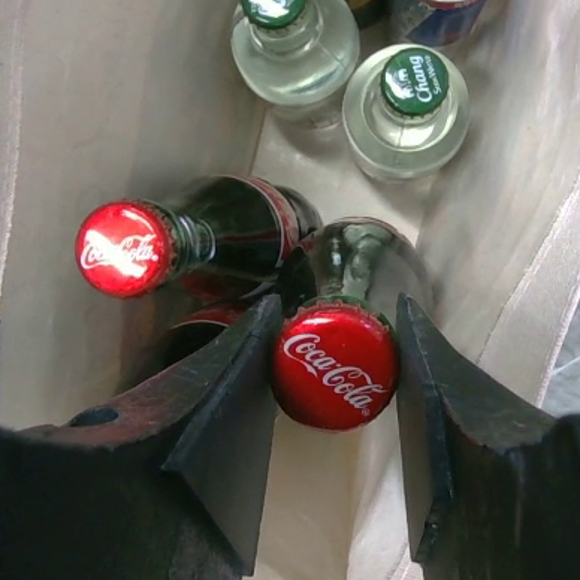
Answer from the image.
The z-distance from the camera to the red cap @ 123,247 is 16 cm.
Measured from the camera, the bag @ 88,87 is 20 cm away.
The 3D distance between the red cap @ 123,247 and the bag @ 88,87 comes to 8 cm.
